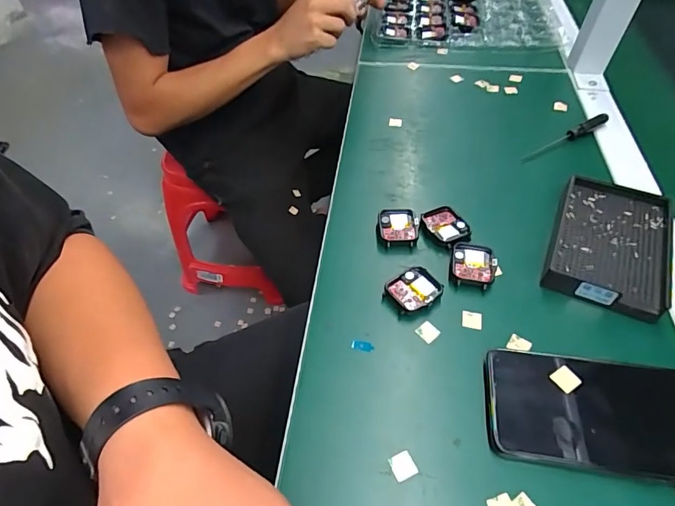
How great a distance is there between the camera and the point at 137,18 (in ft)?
1.931

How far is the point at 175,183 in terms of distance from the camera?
3.155ft

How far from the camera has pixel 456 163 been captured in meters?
0.535

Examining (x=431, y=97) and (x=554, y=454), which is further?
(x=431, y=97)

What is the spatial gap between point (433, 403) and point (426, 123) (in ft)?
1.216

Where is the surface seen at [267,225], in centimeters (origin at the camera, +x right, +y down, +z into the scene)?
(-13.8, -5.4, 81.8)

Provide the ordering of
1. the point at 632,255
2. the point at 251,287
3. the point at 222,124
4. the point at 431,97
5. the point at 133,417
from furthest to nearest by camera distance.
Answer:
the point at 251,287
the point at 222,124
the point at 431,97
the point at 632,255
the point at 133,417

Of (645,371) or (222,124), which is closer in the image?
(645,371)

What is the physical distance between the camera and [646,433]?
0.965 feet

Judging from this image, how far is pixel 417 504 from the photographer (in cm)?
27.7

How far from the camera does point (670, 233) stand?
1.306 ft

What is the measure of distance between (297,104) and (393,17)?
0.295 metres

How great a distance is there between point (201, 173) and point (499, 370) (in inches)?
27.25

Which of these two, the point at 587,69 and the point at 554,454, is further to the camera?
the point at 587,69

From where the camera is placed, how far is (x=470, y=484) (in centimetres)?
28.4

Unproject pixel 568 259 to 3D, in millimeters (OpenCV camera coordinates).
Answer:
(203, 6, 385)

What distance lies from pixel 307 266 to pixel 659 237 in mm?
569

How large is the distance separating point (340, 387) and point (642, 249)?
0.981 feet

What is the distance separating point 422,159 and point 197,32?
0.458 m

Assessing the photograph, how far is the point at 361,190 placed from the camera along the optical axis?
1.546 ft

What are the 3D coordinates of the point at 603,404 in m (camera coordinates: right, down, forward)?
(0.186, 0.107, 0.307)

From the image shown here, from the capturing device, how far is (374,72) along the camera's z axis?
0.632 metres

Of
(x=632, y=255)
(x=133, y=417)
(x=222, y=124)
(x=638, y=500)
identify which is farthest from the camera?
(x=222, y=124)
